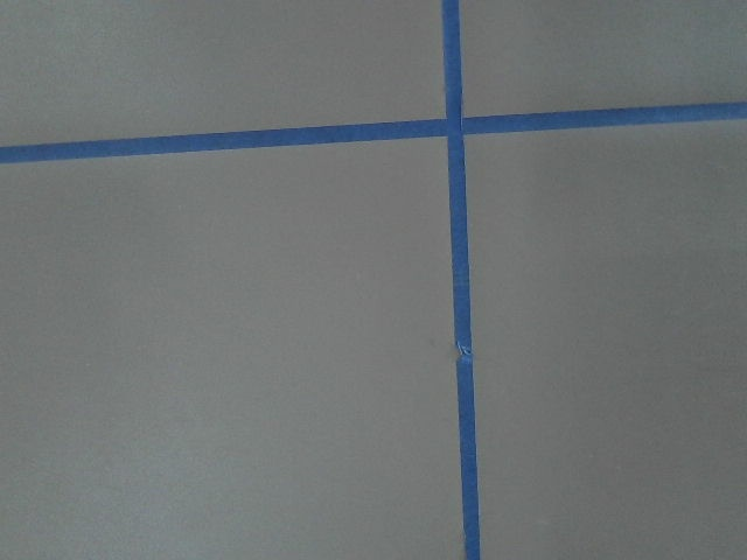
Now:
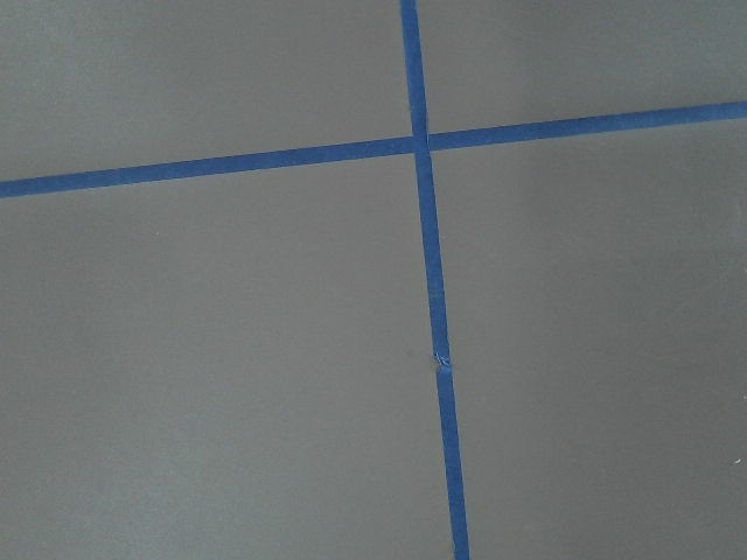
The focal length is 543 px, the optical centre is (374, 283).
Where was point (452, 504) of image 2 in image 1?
[465, 494]
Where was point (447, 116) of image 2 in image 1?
[483, 99]
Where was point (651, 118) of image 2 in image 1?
[692, 112]
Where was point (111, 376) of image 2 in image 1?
[126, 350]
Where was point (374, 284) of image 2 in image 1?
[398, 269]
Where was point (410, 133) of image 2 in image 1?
[443, 115]
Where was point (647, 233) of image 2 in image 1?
[679, 231]
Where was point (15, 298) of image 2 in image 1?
[31, 266]
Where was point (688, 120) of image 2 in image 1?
[728, 116]
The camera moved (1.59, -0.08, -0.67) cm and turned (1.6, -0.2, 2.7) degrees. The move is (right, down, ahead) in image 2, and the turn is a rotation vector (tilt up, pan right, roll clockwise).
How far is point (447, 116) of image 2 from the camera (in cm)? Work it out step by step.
In image 1: (483, 99)
Lens distortion: small
With the camera's turn undone = (483, 99) rotated by (-1.6, 0.2, -2.7) degrees = (476, 111)
Shift in x = 476 - 447 = 29 px
Pixels from centre = 476 - 374 = 102 px
Depth = (focal length × move right - pixels from centre × move ahead) / shift = (543 × 1.59 - 102 × (-0.67)) / 29 = (863.37 - (-68.34)) / 29 = 931.71 / 29 = 32.1 cm
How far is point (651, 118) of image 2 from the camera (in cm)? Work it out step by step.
In image 1: (692, 112)
Lens distortion: small
With the camera's turn undone = (692, 112) rotated by (-1.6, 0.2, -2.7) degrees = (684, 114)
Shift in x = 684 - 651 = 33 px
Pixels from centre = 684 - 374 = 310 px
Depth = (focal length × move right - pixels from centre × move ahead) / shift = (543 × 1.59 - 310 × (-0.67)) / 33 = (863.37 - (-207.7)) / 33 = 1071.07 / 33 = 32.5 cm
